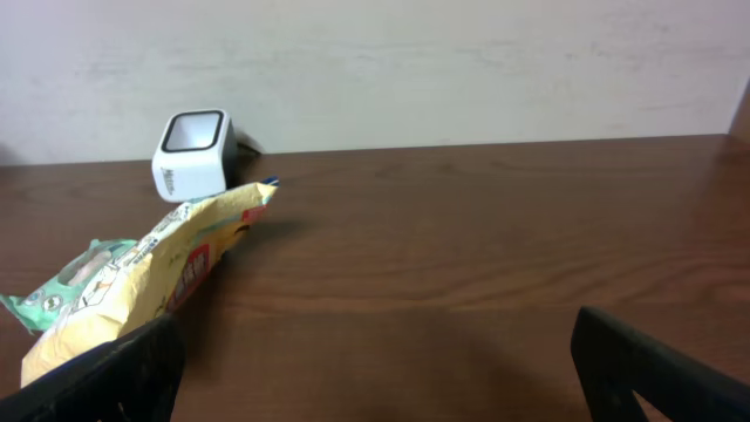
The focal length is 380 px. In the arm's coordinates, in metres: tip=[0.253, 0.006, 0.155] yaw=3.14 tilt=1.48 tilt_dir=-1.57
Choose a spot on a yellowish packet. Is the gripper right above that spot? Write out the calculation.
Yellowish packet: at (147, 280)
Where the gripper would land: below the image
Gap right in the image ≈ -0.151 m
Gap up in the image ≈ 0.125 m
Image right, in the arm's axes = (cos(yaw), sin(yaw)) = (cos(3.14), sin(3.14)) = (-1.000, 0.002)
Image up, in the arm's axes = (-sin(yaw), cos(yaw)) = (-0.002, -1.000)
Move = gap right × image right + gap up × image up = -0.151 × (-1.000, 0.002) + 0.125 × (-0.002, -1.000) = (0.151, -0.125) m
Goal = tip + move = (0.253, 0.006) + (0.151, -0.125) = (0.404, -0.119) m
Distance to move = √(0.151² + (-0.125)²) = 0.196 m
Lined up (within 0.02 m)? 0.196 ≥ 0.02, so no
